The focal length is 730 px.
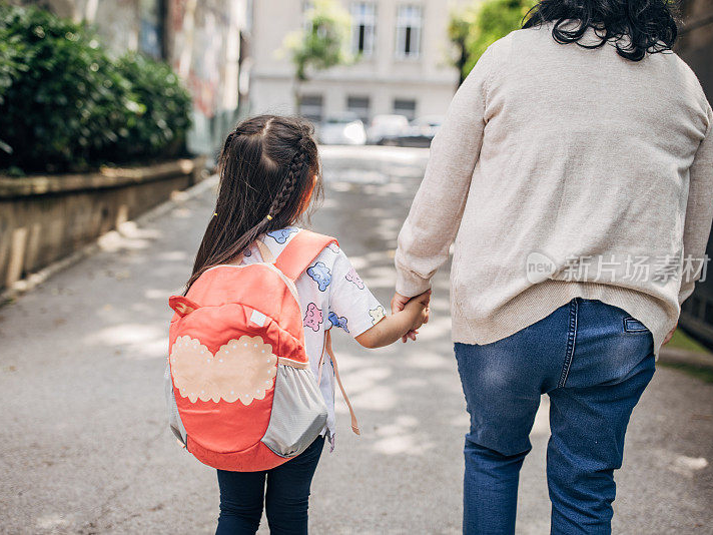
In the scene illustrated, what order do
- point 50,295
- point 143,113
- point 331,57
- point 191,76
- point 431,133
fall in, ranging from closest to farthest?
point 50,295
point 143,113
point 191,76
point 431,133
point 331,57

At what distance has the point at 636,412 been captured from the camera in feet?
13.5

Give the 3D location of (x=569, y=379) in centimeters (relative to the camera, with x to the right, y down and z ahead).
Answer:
(55, 29, 190)

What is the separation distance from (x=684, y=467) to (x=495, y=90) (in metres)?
2.43

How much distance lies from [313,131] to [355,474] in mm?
1777

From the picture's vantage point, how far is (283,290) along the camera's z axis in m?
1.85

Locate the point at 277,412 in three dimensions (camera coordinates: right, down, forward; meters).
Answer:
(-0.20, 0.37, 1.85)

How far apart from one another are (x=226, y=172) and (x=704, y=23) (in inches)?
204

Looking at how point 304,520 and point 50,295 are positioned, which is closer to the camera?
point 304,520

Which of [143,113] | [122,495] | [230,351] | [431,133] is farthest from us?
[431,133]

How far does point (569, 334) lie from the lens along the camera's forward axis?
1846mm

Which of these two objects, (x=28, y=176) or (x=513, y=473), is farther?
(x=28, y=176)

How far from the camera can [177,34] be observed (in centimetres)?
1428

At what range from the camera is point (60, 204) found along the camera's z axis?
21.6ft

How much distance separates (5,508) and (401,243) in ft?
6.39

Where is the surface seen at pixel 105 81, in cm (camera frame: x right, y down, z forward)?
(-248, -183, 720)

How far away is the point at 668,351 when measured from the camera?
5.16 meters

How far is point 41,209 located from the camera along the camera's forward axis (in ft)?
20.4

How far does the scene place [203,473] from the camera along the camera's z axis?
323cm

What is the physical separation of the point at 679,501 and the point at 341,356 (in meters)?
2.27

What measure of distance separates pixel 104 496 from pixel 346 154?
16886 mm

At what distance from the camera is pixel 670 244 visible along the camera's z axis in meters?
1.90

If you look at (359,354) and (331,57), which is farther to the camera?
(331,57)
